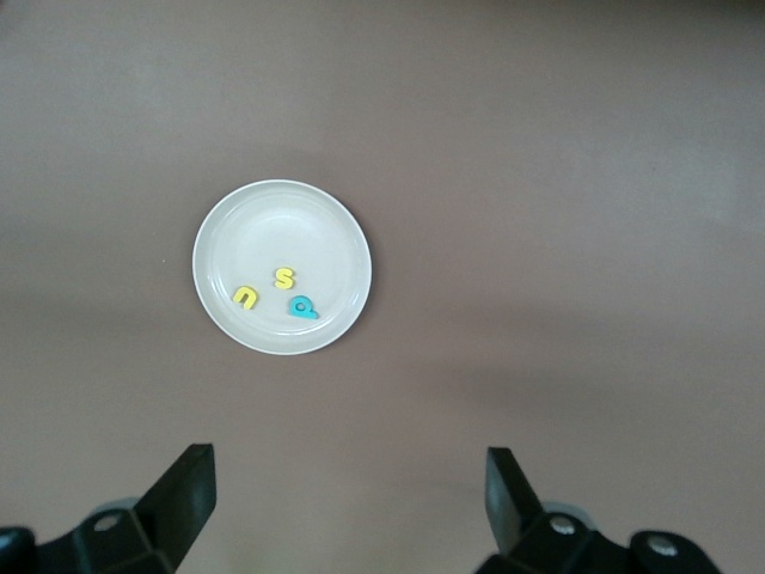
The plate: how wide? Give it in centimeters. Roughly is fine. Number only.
20

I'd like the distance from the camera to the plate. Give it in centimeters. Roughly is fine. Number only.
53

